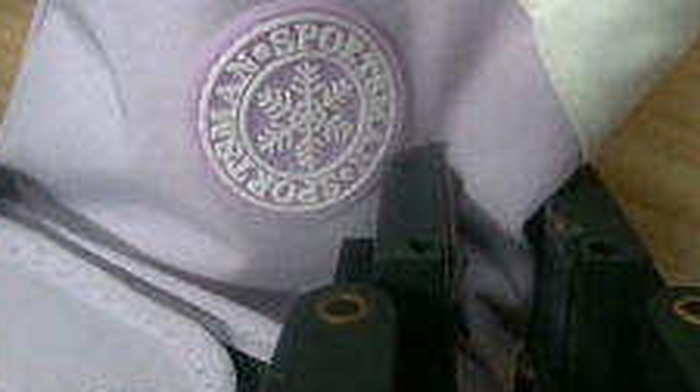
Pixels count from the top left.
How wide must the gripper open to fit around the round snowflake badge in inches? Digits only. 1.0
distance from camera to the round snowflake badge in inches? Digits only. 3.5
